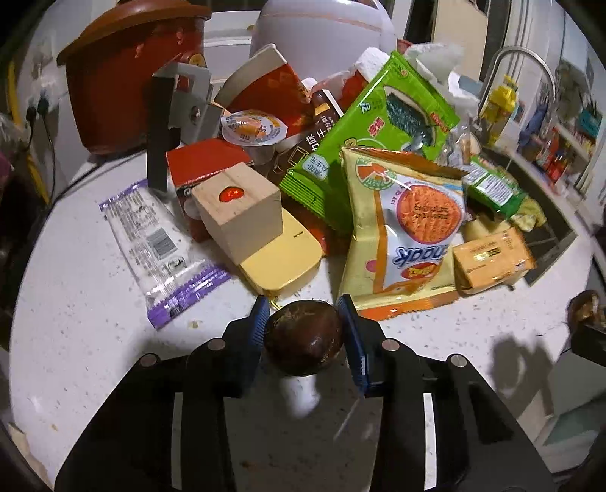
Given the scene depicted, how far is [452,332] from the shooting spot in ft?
0.42

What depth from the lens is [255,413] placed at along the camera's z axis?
3.51 inches

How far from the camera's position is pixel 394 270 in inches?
4.72

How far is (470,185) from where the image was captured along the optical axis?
183 mm

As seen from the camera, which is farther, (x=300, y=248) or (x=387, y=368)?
(x=300, y=248)

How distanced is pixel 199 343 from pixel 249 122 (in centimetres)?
14.1

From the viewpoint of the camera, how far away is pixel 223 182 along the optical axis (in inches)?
4.35

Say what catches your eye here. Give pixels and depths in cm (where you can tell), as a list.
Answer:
- yellow Enaak snack bag (405, 235): 11.3 cm
- purple-edged clear wrapper (159, 242)
- red clay pot (125, 72)
- orange packet (492, 261): 13.9 cm
- green seaweed bag (375, 125): 13.1 cm
- wooden block (239, 212): 10.0 cm

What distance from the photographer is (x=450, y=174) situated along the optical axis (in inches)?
4.70

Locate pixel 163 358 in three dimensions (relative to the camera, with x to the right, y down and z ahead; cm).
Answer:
(-7.6, 6.0, 9.7)

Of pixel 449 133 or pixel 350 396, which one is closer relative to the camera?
pixel 350 396

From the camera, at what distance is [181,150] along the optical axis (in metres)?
0.13

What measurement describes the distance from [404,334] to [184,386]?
12.0 centimetres

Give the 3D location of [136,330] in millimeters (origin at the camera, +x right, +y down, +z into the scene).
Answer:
(-98, 49, 103)

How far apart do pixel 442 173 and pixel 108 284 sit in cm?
23.0

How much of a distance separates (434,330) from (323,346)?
0.284 feet

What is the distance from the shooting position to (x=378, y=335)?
0.08 m

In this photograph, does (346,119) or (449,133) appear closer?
(346,119)
